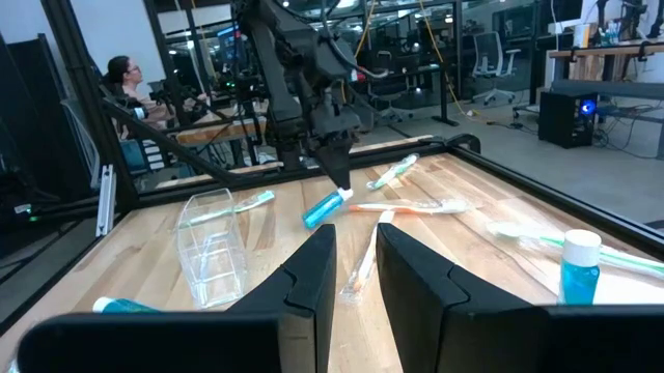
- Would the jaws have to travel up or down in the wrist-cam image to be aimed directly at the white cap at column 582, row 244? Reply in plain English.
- To aim directly at the white cap at column 582, row 244, the end effector must shift, in its own camera frame, down.
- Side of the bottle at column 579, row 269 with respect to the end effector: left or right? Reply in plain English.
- To center on the bottle at column 579, row 269, the arm must translate right.
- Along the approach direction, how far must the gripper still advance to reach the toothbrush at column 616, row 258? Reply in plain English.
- The gripper's remaining advance to be level with the toothbrush at column 616, row 258 is 20.5 centimeters.
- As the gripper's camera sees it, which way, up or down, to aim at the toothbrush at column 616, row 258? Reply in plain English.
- In the wrist camera image, pointing straight at the toothbrush at column 616, row 258 requires the gripper to move down.
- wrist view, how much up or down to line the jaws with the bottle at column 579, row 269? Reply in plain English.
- In the gripper frame, the bottle at column 579, row 269's up/down displacement from the approach line is 9.0 centimeters down.
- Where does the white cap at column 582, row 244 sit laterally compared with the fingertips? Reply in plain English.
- The horizontal offset in the image from the tool tip to the white cap at column 582, row 244 is 17.1 centimeters right.
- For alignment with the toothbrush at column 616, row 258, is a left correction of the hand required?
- no
